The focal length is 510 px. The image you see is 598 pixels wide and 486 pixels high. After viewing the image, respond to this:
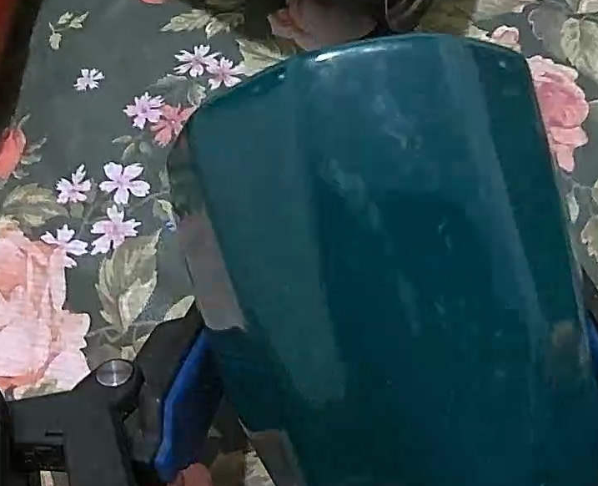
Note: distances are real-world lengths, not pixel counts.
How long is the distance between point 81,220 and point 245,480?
0.086 meters

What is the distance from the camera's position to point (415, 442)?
6.8 cm

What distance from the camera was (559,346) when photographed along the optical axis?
0.230 ft

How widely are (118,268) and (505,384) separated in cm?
11.0

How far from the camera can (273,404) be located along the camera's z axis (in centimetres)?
7.8

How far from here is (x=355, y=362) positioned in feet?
0.224

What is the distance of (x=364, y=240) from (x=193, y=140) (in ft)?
0.109

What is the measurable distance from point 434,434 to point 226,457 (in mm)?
70

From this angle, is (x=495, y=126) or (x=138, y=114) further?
(x=138, y=114)

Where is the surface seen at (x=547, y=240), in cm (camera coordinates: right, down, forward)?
(3.6, 0.1, 7.0)

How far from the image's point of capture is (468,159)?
6.5 cm

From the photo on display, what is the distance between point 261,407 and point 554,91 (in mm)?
127

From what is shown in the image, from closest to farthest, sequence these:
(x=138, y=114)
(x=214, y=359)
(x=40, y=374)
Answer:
(x=214, y=359), (x=40, y=374), (x=138, y=114)

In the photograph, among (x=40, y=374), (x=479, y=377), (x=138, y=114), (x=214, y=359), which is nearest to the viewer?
(x=479, y=377)

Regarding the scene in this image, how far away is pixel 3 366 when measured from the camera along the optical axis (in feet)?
0.444

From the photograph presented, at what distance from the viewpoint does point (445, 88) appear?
2.54 inches

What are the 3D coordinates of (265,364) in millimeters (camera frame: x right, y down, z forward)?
(-5, 18, 77)

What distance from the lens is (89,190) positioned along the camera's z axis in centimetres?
15.0

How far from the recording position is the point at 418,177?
0.211ft

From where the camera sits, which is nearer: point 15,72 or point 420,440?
point 420,440

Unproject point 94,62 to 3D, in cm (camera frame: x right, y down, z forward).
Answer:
(-7.6, -6.0, 16.7)

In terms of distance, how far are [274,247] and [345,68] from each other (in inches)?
1.03

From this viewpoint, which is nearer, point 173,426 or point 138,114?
point 173,426
